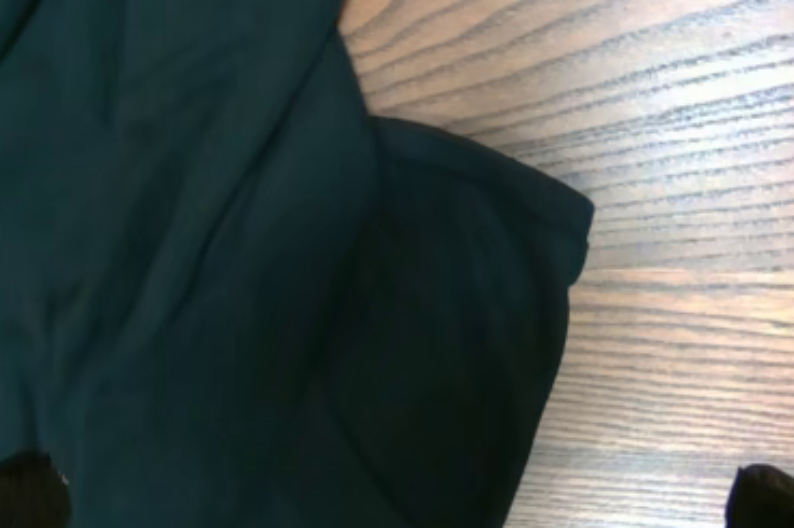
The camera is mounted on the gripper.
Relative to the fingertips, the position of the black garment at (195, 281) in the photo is higher.
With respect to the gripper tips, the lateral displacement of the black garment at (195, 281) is 8.2 cm left.
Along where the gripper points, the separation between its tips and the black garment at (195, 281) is 17.7 cm.
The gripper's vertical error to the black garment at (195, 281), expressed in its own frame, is 6.7 cm down.
